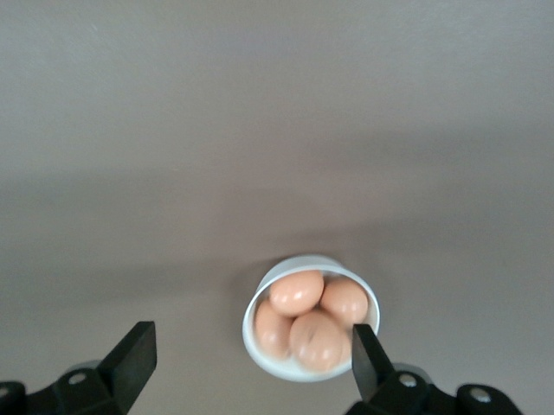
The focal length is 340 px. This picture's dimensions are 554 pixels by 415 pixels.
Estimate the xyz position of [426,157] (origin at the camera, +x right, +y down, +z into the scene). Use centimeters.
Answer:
(12.9, -4.5, 29.1)

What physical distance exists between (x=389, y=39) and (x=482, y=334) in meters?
0.311

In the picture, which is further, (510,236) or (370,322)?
(510,236)

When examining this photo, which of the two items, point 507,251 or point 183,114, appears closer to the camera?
point 183,114

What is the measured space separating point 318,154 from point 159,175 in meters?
0.136

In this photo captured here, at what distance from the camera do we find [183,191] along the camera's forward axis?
0.289 metres

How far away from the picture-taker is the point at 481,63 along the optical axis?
0.270 meters

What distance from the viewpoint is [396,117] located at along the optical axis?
0.916 feet

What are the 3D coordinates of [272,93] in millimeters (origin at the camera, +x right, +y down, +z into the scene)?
(-5, -92, 268)

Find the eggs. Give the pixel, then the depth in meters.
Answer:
(311, 322), 0.274 meters

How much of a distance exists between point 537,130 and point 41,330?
0.497 meters

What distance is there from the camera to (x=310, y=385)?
1.191 ft

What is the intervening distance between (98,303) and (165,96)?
0.205 m

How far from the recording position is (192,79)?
0.262 m

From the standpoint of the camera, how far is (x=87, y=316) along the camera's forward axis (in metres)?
0.322

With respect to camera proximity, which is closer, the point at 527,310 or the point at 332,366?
the point at 332,366

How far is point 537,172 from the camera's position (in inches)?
11.87

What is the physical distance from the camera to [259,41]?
0.256 metres
